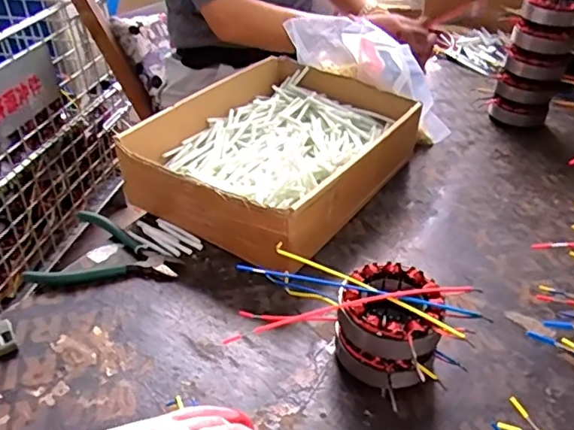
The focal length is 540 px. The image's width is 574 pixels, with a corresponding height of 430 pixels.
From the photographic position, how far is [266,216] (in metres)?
0.51

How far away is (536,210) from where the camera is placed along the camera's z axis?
66.8 cm

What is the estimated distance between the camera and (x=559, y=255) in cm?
60.8

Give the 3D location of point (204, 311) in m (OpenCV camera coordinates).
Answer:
(-0.080, 0.093, 0.525)

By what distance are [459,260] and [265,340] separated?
238mm

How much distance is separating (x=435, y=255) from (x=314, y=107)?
27.6 centimetres

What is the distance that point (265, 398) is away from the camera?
0.45m

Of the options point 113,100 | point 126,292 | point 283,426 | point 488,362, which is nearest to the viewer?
point 283,426

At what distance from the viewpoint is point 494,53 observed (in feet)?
3.45

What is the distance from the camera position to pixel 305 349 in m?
0.49

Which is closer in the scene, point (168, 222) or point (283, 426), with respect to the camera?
point (283, 426)

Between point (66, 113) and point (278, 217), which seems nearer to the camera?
point (278, 217)

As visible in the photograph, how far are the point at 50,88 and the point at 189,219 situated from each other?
0.71 meters

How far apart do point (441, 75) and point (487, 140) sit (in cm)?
23.0

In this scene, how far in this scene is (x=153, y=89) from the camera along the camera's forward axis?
1.13 m

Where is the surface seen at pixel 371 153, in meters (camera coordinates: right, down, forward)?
(0.094, -0.068, 0.603)

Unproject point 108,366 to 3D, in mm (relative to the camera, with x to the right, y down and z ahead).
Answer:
(-154, 131, 472)

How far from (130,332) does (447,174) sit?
1.487 ft

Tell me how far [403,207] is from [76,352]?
0.40 metres

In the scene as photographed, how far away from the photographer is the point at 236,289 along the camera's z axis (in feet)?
1.80

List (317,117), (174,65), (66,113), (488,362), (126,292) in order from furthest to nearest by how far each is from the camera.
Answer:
(66,113)
(174,65)
(317,117)
(126,292)
(488,362)

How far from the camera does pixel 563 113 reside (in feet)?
2.83

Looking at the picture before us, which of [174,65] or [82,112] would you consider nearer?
[174,65]
